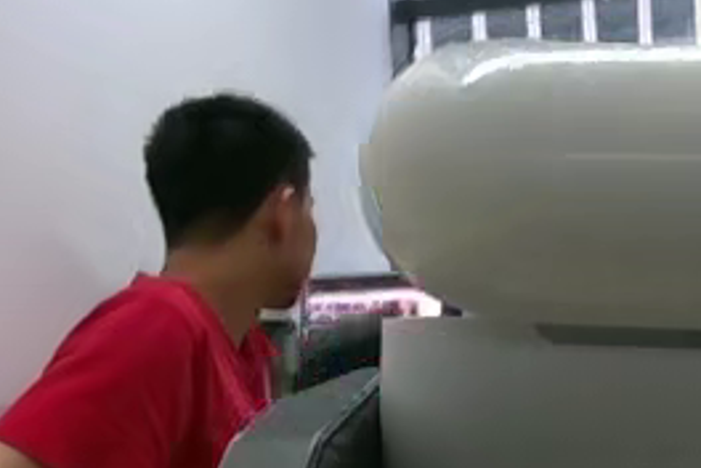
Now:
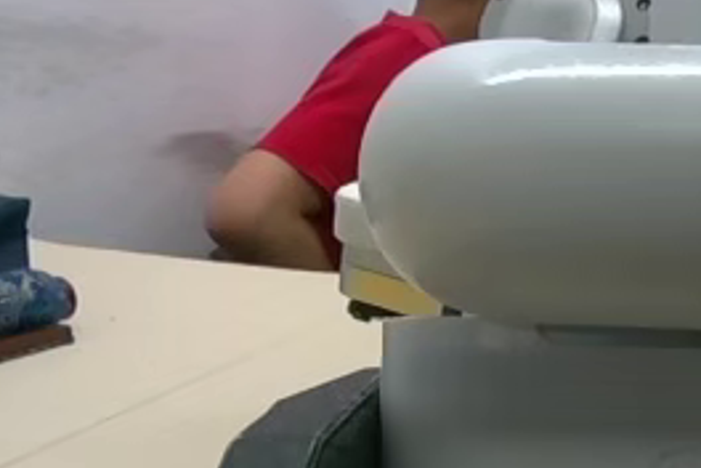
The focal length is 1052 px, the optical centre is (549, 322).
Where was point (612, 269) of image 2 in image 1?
moved
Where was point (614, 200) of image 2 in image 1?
moved
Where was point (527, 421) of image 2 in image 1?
moved
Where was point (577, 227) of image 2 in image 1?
moved
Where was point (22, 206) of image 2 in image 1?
out of view
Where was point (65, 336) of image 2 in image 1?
out of view
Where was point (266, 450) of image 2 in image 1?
on the gripper
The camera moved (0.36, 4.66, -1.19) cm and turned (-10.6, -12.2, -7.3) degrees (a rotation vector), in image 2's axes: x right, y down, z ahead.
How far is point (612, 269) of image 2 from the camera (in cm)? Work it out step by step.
Same point in image 1: it moved, so can't triangulate
Estimated depth ~ 7.7 cm
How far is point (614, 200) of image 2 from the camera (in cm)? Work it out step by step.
Same point in image 1: it moved, so can't triangulate
Estimated depth ~ 7.5 cm
